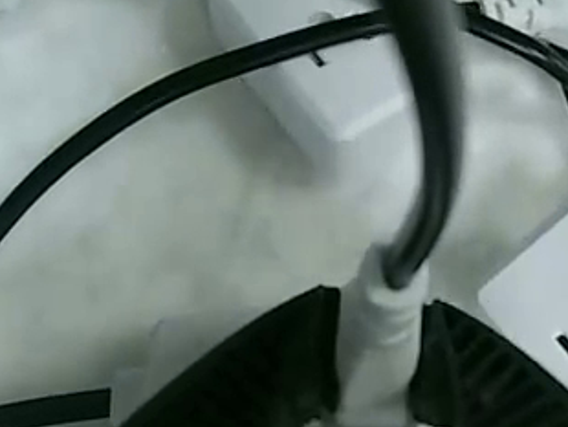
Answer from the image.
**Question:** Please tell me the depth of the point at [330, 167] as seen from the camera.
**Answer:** ~17.3 cm

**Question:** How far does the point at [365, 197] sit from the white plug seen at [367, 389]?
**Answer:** ~6.7 cm

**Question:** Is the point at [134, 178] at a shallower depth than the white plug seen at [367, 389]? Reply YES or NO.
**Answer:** NO

